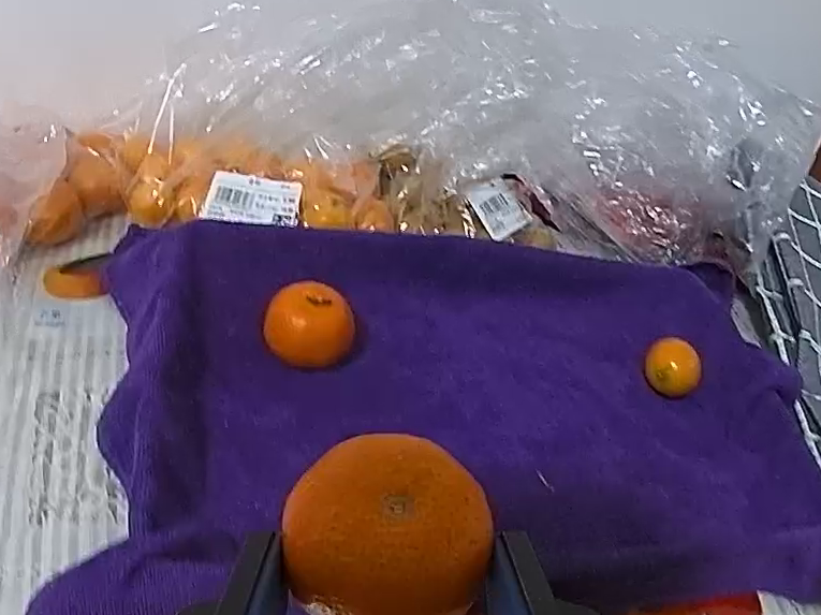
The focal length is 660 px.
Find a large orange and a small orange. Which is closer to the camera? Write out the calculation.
Large orange: pixel (387, 525), depth ~ 11.0 cm
Small orange: pixel (310, 326), depth ~ 30.1 cm
Comparison: 11.0 < 30.1
Answer: large orange
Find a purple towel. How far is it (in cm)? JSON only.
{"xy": [507, 355], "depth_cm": 35.8}
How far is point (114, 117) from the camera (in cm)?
38.4
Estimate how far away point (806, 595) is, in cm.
27.2
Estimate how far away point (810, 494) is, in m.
0.292
